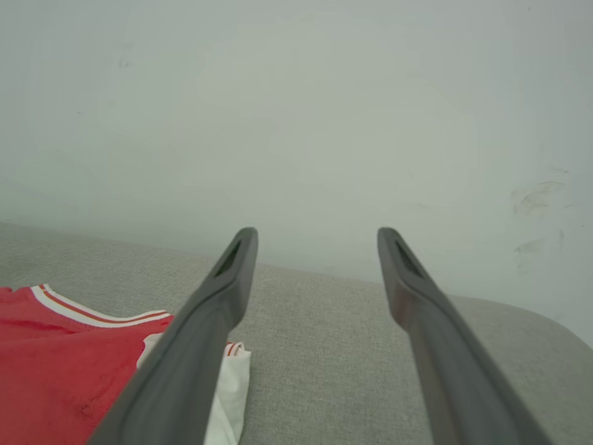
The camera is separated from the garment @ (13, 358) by 23 centimeters.
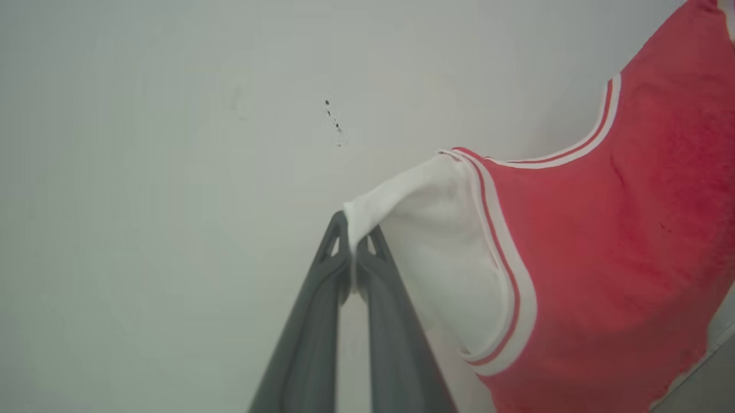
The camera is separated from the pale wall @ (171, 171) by 32 centimeters.
